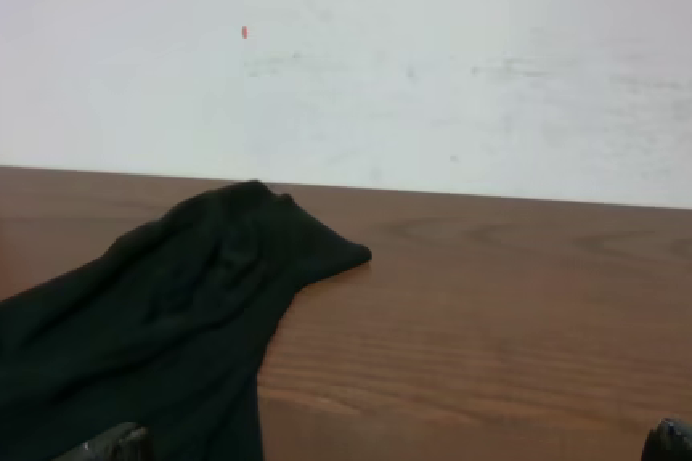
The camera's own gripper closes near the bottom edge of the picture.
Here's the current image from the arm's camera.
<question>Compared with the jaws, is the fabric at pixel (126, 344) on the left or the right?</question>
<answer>Left</answer>
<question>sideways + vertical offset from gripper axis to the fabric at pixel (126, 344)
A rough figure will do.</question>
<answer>Left: 0.17 metres, down: 0.12 metres</answer>
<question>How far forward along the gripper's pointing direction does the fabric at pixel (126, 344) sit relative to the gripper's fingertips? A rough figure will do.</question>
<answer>0.20 metres</answer>
